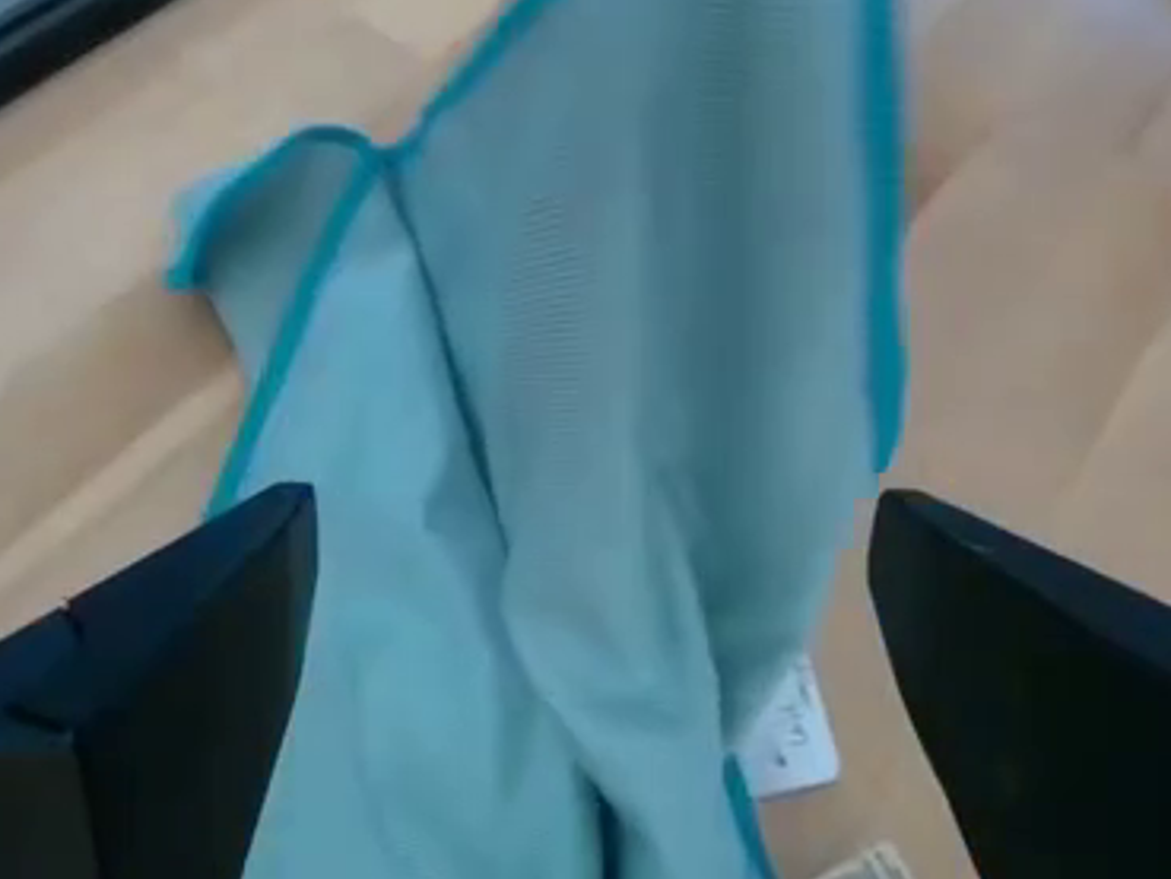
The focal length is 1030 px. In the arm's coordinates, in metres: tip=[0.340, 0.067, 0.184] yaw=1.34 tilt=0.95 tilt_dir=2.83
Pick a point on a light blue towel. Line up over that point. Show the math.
Light blue towel: pixel (544, 661)
Spot straight below the gripper: (478, 841)
Gap right in the picture ≈ 0.014 m
Gap up in the picture ≈ 0.039 m
Picture right, in the arm's axes = (cos(yaw), sin(yaw)) = (cos(1.34), sin(1.34)) = (0.229, 0.973)
Picture up, in the arm's axes = (-sin(yaw), cos(yaw)) = (-0.973, 0.229)
Move = gap right × picture right + gap up × picture up = 0.014 × (0.229, 0.973) + 0.039 × (-0.973, 0.229) = (-0.035, 0.023) m
Target = tip + move = (0.340, 0.067) + (-0.035, 0.023) = (0.305, 0.090) m
Distance to move = √((-0.035)² + 0.023²) = 0.042 m
Lined up before the move (within 0.02 m)? 0.042 ≥ 0.02, so no
